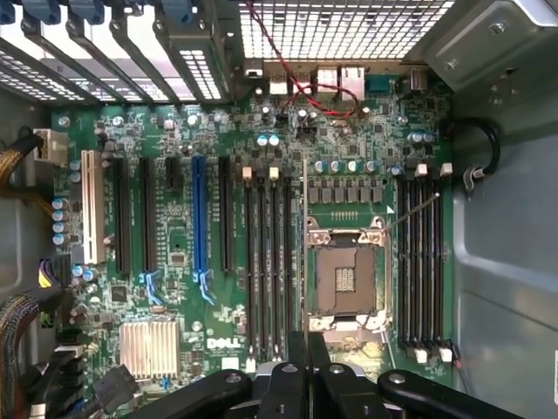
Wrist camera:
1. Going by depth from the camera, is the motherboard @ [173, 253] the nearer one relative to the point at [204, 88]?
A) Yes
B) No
B
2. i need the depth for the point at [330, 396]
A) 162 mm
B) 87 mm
B
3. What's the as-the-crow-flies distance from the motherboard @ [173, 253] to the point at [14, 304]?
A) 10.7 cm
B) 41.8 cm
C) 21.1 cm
A
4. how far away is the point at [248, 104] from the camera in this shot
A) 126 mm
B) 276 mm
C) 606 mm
B
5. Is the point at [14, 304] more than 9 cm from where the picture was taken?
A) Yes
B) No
A
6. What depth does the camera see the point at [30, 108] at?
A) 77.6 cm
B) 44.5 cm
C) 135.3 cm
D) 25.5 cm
D
